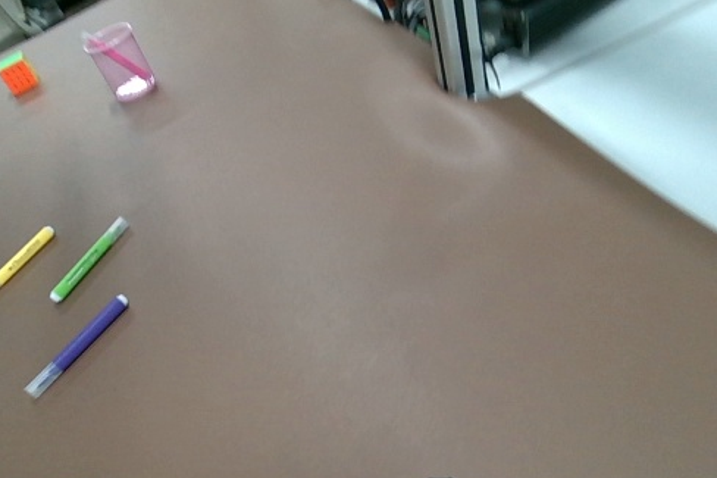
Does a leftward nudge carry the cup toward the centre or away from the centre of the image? away from the centre
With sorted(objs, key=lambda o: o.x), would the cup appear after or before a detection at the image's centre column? before
